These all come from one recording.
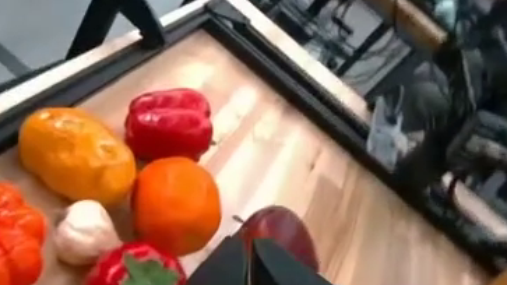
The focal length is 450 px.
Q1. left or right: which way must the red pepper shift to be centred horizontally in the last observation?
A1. Right.

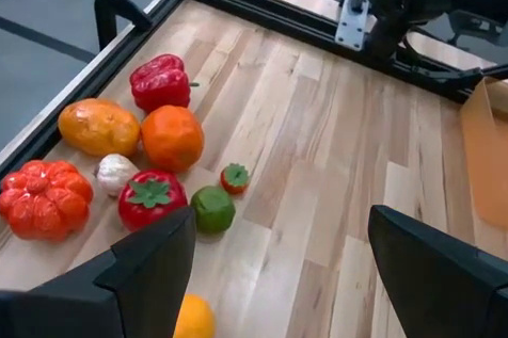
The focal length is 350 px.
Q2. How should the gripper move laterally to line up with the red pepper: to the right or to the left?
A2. Left.

